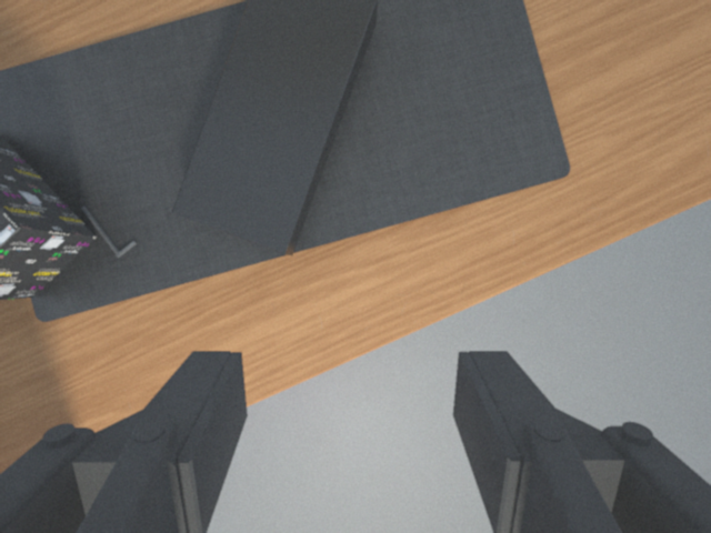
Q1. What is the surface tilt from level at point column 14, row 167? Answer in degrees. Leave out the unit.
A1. 90

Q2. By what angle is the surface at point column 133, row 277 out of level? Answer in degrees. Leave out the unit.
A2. 0

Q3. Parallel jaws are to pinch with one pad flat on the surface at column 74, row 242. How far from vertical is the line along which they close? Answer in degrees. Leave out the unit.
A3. 90

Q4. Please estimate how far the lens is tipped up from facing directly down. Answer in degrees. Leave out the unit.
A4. 1

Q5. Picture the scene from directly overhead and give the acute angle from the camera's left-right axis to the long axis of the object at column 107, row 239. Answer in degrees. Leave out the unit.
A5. 52

